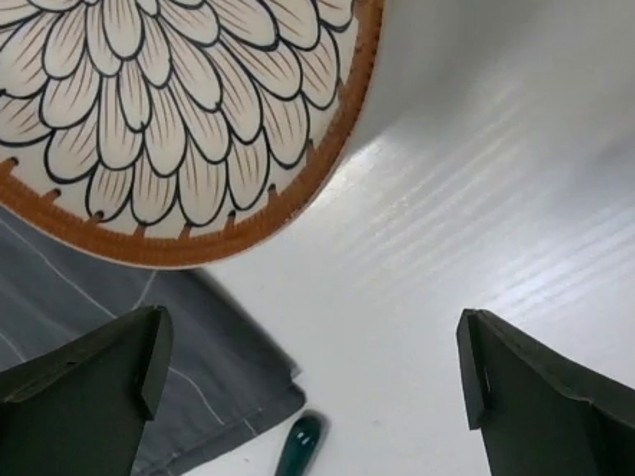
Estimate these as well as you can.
Which side should I shove the plate located at 144,76 from, right or left, so it slides out of the frame across the closer side edge?
=> right
To push the plate located at 144,76 off the nearer of the photo's left and right edges, which side of it do I poke, left or right?
=> right
